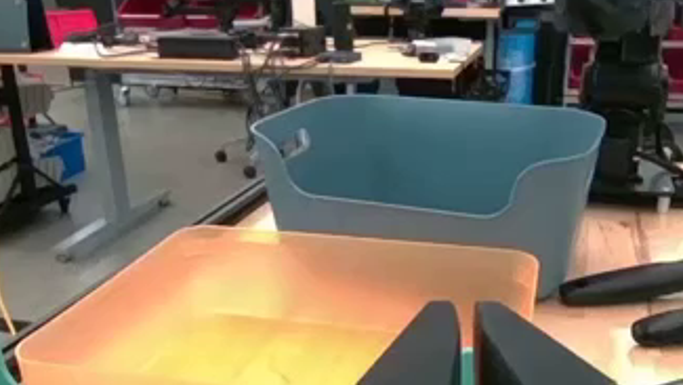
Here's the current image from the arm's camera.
1. the camera and the spot at (276, 32) more than 70 in apart?
[1] Yes [2] No
[1]
2. the camera and the spot at (162, 209) more than 70 in apart?
[1] Yes [2] No
[1]
3. the camera and the spot at (255, 358) more than 40 in apart?
[1] No [2] Yes
[1]
4. the camera and the spot at (234, 304) more than 13 in apart?
[1] Yes [2] No
[1]
5. the camera and the spot at (240, 346) more than 10 in apart?
[1] No [2] Yes
[2]
6. the camera and the spot at (593, 245) more than 10 in apart?
[1] No [2] Yes
[2]
